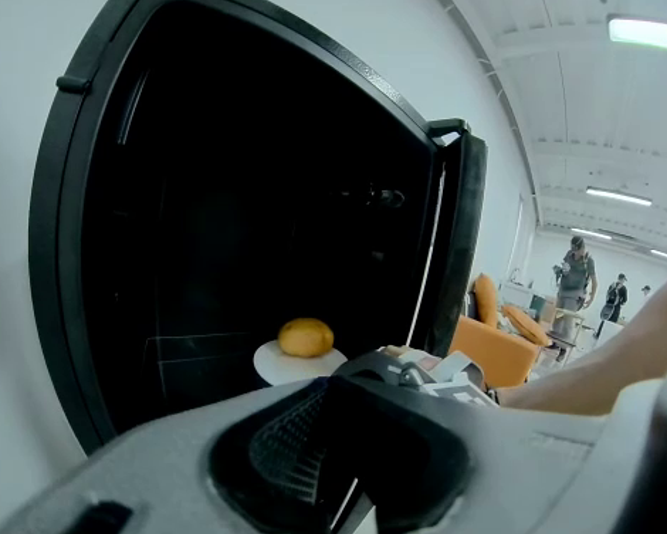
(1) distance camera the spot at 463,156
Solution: Looking through the camera, the spot at 463,156 is about 24 centimetres away.
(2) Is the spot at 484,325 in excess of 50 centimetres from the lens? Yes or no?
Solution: yes
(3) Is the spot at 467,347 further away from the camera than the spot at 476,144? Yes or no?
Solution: yes
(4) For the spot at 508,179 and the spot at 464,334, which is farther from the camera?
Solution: Measured from the camera, the farther of the spot at 508,179 and the spot at 464,334 is the spot at 508,179.
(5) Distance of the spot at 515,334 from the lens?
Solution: The camera's distance to the spot at 515,334 comes out to 148 centimetres.
